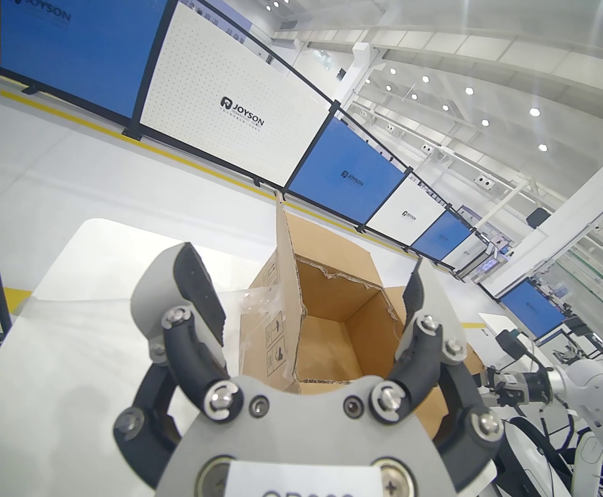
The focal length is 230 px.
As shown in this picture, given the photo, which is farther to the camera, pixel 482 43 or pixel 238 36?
pixel 482 43

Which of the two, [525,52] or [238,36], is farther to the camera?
[525,52]

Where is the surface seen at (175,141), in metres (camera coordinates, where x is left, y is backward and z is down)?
(1.173, -1.951, -0.962)

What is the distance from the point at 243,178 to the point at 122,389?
2.43 m

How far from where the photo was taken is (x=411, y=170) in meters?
3.02

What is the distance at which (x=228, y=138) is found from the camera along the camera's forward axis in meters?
2.08

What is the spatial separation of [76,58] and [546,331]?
8871mm

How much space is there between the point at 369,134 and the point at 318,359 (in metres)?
2.63

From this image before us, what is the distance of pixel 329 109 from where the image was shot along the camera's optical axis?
86.61 inches

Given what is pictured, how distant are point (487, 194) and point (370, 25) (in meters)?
6.86

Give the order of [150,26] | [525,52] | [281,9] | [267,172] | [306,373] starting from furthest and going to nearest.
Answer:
[281,9] > [525,52] > [267,172] > [150,26] > [306,373]

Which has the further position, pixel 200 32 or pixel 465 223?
pixel 465 223

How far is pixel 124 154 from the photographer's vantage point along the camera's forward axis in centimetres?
158.4

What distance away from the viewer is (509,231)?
6542mm

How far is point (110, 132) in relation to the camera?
1.68 metres

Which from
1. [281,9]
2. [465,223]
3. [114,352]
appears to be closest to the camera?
[114,352]

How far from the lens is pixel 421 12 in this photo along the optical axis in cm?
601.2

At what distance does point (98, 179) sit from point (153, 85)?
3.028 feet

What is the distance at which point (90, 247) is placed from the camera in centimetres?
37.6

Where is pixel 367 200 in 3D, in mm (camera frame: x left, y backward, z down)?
(-853, -3155, -683)

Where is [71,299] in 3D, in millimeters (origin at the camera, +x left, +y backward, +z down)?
(343, -307, 73)

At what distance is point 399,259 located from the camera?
3614mm

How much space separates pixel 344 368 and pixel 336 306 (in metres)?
0.14
